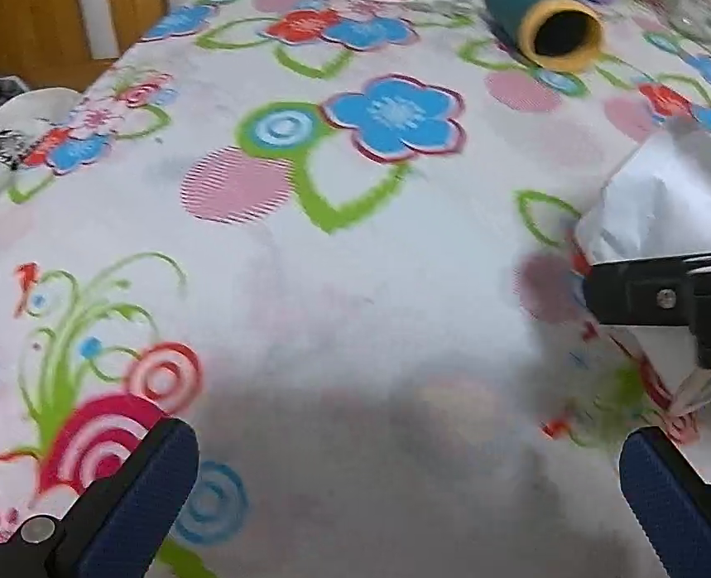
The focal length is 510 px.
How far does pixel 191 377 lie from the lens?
178mm

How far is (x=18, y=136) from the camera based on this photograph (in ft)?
1.443

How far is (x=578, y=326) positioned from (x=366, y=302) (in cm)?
8.8

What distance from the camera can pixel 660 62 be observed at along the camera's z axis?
38.0 centimetres

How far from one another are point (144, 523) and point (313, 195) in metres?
0.180

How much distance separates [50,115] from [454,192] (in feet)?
1.668

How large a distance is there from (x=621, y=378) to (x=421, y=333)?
0.270ft

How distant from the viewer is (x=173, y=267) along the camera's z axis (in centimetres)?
21.0

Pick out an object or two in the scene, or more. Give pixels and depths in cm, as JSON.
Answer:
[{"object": "cup", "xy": [530, 11], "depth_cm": 30.9}]

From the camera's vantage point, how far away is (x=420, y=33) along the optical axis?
364mm

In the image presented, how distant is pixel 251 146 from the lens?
0.868ft

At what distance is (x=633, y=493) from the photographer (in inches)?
3.78

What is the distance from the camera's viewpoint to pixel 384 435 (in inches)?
6.58

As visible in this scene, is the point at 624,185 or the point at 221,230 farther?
the point at 221,230

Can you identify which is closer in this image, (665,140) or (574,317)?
(665,140)

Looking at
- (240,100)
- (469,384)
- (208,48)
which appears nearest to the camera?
(469,384)

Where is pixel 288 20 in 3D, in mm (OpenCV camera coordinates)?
(-60, -220, 376)

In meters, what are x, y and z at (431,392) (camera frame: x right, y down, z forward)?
(0.027, 0.037, 0.177)
